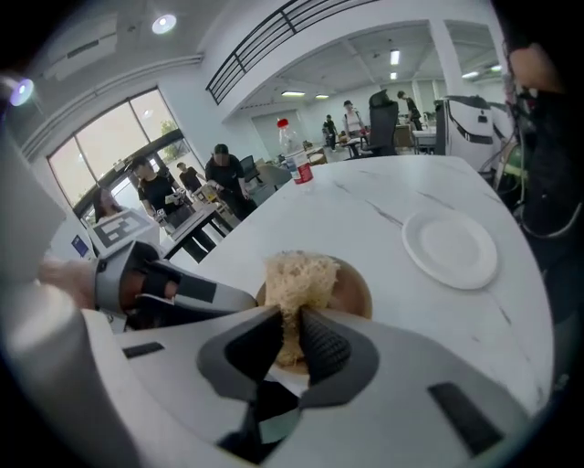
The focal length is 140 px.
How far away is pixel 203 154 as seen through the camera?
2996 mm

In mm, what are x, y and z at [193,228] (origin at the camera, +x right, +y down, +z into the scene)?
(-675, -56, 811)

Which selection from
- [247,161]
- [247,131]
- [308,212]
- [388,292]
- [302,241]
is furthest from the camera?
[247,131]

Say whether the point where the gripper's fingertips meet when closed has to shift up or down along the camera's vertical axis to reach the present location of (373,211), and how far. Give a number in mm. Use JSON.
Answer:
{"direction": "up", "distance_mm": 104}

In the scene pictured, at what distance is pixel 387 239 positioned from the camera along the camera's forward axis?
0.191m

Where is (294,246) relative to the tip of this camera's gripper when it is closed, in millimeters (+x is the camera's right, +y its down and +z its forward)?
(8, -35, 157)

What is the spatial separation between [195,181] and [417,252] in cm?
357.9

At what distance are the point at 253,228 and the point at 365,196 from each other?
305mm

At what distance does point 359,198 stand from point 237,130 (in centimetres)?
485.7

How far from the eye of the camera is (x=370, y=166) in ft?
1.346

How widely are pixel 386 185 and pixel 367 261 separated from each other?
242mm

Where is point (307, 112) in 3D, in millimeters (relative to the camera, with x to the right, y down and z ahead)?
(568, -4975, 4393)

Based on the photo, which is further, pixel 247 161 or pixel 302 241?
pixel 247 161

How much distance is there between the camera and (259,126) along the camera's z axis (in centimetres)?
385.6

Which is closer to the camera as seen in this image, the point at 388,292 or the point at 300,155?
the point at 388,292

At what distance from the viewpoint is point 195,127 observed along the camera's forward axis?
2.615m

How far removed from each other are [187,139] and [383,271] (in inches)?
183.17

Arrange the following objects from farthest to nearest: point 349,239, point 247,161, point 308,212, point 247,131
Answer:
point 247,131 > point 247,161 > point 308,212 > point 349,239

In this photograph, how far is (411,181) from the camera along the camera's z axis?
0.270 meters

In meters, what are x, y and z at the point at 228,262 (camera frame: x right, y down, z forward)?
(-0.154, 0.060, 0.304)

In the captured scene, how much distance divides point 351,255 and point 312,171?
1.680ft

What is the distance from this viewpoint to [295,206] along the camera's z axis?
0.386 metres

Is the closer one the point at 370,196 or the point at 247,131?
the point at 370,196

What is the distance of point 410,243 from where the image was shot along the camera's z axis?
0.158 metres

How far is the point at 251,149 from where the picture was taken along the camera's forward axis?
3921 mm

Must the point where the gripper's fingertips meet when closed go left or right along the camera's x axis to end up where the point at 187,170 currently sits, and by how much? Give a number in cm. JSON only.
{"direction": "left", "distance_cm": 232.1}

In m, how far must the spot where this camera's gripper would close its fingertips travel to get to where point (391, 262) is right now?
0.151
